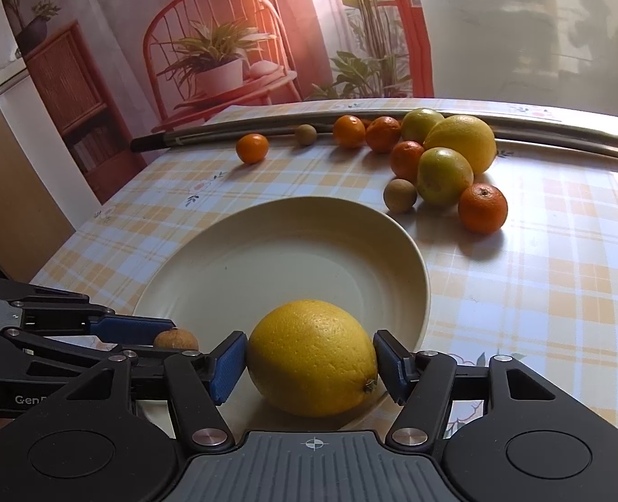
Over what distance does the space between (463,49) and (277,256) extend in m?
1.299

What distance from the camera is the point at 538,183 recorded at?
251 millimetres

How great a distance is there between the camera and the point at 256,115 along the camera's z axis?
0.567 m

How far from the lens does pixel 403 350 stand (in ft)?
0.364

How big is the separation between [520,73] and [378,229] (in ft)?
4.318

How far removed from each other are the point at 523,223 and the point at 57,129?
1.150m

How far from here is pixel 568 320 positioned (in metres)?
0.158

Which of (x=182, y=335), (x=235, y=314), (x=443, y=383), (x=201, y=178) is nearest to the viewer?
(x=443, y=383)

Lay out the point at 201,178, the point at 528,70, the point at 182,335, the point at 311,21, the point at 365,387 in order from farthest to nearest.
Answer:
the point at 528,70 → the point at 311,21 → the point at 201,178 → the point at 182,335 → the point at 365,387

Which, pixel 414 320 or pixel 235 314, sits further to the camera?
pixel 235 314

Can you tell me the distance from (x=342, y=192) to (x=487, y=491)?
288mm

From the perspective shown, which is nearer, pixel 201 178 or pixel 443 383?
pixel 443 383

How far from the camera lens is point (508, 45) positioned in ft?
3.188

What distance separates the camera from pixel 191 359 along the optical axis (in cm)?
9.5

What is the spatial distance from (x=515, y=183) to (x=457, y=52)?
46.11 inches

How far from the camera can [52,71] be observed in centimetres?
67.8

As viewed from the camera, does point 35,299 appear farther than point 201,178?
No

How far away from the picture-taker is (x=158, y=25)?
73.1 cm

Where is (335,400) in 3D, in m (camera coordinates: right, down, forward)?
(0.010, 0.054, 0.117)

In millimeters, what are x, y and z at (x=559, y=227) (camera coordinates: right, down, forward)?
(192, -19, 209)

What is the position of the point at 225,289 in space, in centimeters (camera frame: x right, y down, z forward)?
(-6.3, 2.8, 25.1)

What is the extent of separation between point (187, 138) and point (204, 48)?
0.490 metres

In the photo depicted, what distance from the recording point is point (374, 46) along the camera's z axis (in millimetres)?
954
